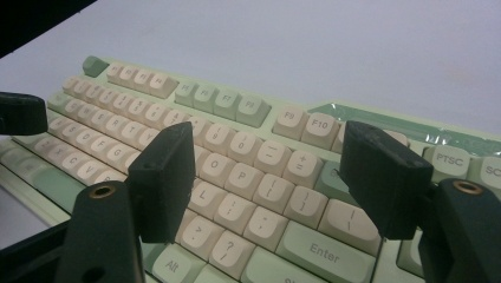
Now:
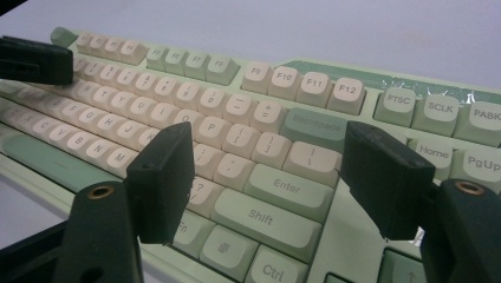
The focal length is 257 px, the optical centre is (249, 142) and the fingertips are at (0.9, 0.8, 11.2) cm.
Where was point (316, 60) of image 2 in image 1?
[352, 104]
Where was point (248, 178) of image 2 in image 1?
[282, 237]
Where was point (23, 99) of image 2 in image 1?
[54, 130]
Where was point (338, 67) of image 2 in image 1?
[377, 114]
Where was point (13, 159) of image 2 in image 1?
[43, 195]
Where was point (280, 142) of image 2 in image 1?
[316, 199]
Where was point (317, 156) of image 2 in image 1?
[357, 220]
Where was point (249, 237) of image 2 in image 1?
out of view
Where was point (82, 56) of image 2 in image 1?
[111, 86]
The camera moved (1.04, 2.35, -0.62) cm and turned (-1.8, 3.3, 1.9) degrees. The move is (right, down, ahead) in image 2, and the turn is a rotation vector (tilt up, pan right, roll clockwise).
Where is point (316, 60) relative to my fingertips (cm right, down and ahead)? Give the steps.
In image 1: (352, 104)
Lens distortion: small
Corrected for the turn = (352, 104) rotated by (1.8, -3.3, -1.9) degrees = (334, 93)
Parallax in y = 93 - 60 = 33 px
Pixels from centre = 93 - 142 = -49 px
Depth = (focal length * move down - pixels from centre * move ahead) / parallax = (257 * 2.35 - (-49) * (-0.62)) / 33 = (603.95 - 30.38) / 33 = 573.57 / 33 = 17.4 cm
Right of the camera = (x - centre x) * depth / focal length = (316 - 249) * 17.4 / 257 = 4.5 cm
Down from the camera = (y - centre y) * depth / focal length = (60 - 142) * 17.4 / 257 = -5.6 cm
Offset = (right, down, depth) - fingertips = (4.5, -5.6, 17.4) - (0.9, 0.8, 11.2) = (3.6, -6.4, 6.2) cm
Would closing now pinch that exact spot? no
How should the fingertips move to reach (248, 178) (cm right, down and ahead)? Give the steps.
In image 1: (282, 237)
Lens distortion: small
Corrected for the turn = (282, 237) rotated by (1.8, -3.3, -1.9) degrees = (270, 227)
Parallax in y = 227 - 178 = 49 px
Pixels from centre = 227 - 142 = 85 px
Depth = (focal length * move down - pixels from centre * move ahead) / parallax = (257 * 2.35 - 85 * (-0.62)) / 49 = (603.95 - (-52.7)) / 49 = 656.65 / 49 = 13.4 cm
Right of the camera = (x - centre x) * depth / focal length = (248 - 249) * 13.4 / 257 = -0.1 cm
Down from the camera = (y - centre y) * depth / focal length = (178 - 142) * 13.4 / 257 = 1.9 cm
Offset = (right, down, depth) - fingertips = (-0.1, 1.9, 13.4) - (0.9, 0.8, 11.2) = (-1.0, 1.1, 2.2) cm
Would closing now pinch that exact spot? no
